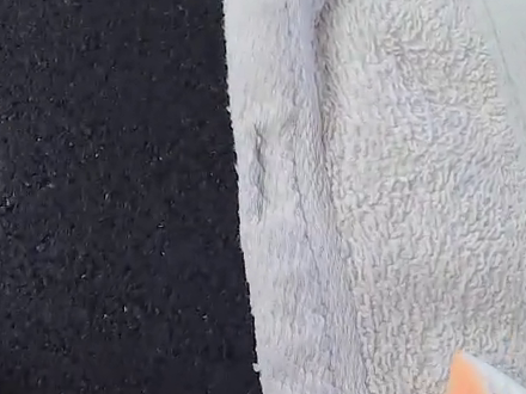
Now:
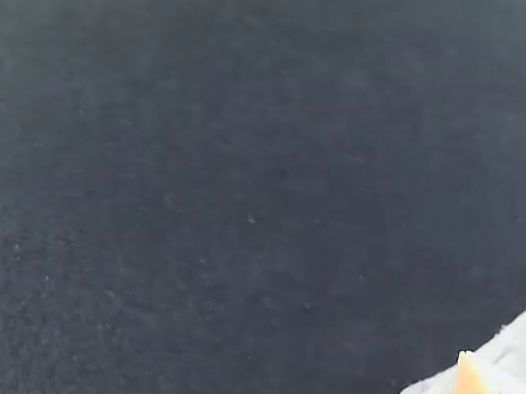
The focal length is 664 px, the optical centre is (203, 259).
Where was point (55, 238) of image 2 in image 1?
[11, 167]
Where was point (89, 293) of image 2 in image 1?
[88, 313]
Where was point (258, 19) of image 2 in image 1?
out of view
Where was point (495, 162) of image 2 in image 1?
out of view
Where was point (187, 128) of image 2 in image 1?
out of view
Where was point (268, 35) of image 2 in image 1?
out of view
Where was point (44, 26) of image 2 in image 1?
out of view
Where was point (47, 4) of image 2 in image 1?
out of view
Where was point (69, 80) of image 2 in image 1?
out of view
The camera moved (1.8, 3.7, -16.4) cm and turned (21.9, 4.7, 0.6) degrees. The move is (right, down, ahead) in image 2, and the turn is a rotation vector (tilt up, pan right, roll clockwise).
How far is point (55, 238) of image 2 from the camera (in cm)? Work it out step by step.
Same point in image 1: (11, 167)
Lens distortion: too large to triangulate
Estimated depth ≈ 27.7 cm
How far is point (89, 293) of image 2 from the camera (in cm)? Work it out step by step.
Same point in image 1: (88, 313)
Lens distortion: small
Without the rotation = (88, 313) rotated by (-21.9, -4.7, -0.6) degrees = (16, 597)
Disparity in y = 597 − 293 = 304 px
Pixels from centre = 597 − 259 = 338 px
Depth = (focal length × move down − pixels from centre × move ahead) / disparity = (664 × 3.7 − 338 × (-16.4)) / 304 = (2456.8 − (-5543.2)) / 304 = 8000 / 304 = 26.3 cm
